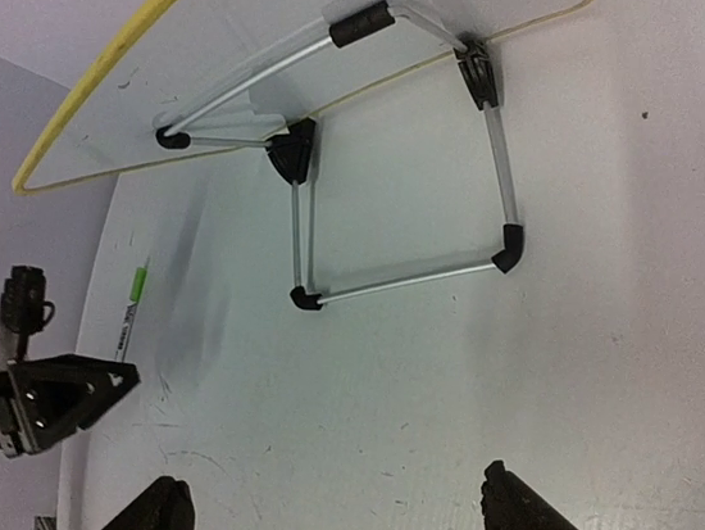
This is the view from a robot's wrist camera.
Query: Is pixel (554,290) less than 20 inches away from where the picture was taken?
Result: yes
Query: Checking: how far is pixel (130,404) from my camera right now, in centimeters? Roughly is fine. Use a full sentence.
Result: Looking through the camera, pixel (130,404) is about 45 centimeters away.
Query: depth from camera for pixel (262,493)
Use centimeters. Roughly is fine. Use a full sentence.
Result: Looking through the camera, pixel (262,493) is about 29 centimeters away.
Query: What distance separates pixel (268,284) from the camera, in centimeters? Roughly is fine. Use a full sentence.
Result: In this image, the depth of pixel (268,284) is roughly 35 centimeters.
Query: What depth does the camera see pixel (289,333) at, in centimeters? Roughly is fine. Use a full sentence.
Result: Pixel (289,333) is at a depth of 31 centimeters.
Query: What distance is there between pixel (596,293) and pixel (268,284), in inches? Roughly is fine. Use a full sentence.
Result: Pixel (268,284) lies at a distance from pixel (596,293) of about 9 inches.
